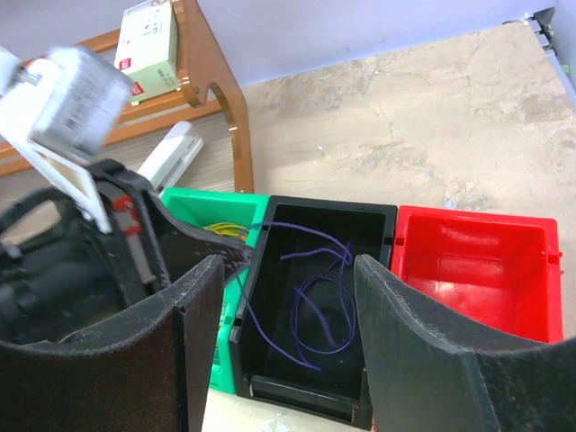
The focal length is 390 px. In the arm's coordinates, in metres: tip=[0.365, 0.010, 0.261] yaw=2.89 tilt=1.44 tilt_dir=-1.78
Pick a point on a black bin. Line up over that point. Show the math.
Black bin: pixel (328, 393)
Going straight down, the gripper lands at: (365, 373)
Offset right in the picture ≈ -0.028 m
Offset up in the picture ≈ -0.021 m
Picture right, in the arm's axes = (cos(yaw), sin(yaw)) = (cos(2.89), sin(2.89)) = (-0.969, 0.249)
Picture up, in the arm's axes = (-sin(yaw), cos(yaw)) = (-0.249, -0.969)
Move = offset right · picture right + offset up · picture up = -0.028 · (-0.969, 0.249) + (-0.021) · (-0.249, -0.969) = (0.032, 0.013) m
Target = tip + move = (0.365, 0.010) + (0.032, 0.013) = (0.397, 0.023) m
Distance to move = √(0.032² + 0.013²) = 0.035 m
Lined up before the move (within 0.02 m)? 0.035 ≥ 0.02, so no
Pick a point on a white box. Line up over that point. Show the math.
White box: pixel (146, 51)
Going straight down, the gripper lands at: (365, 373)
Offset right in the picture ≈ -0.150 m
Offset up in the picture ≈ 0.246 m
Picture right, in the arm's axes = (cos(yaw), sin(yaw)) = (cos(2.89), sin(2.89)) = (-0.969, 0.249)
Picture up, in the arm's axes = (-sin(yaw), cos(yaw)) = (-0.249, -0.969)
Move = offset right · picture right + offset up · picture up = -0.150 · (-0.969, 0.249) + 0.246 · (-0.249, -0.969) = (0.084, -0.276) m
Target = tip + move = (0.365, 0.010) + (0.084, -0.276) = (0.449, -0.266) m
Distance to move = √(0.084² + (-0.276)²) = 0.288 m
Lined up before the move (within 0.02 m)? 0.288 ≥ 0.02, so no
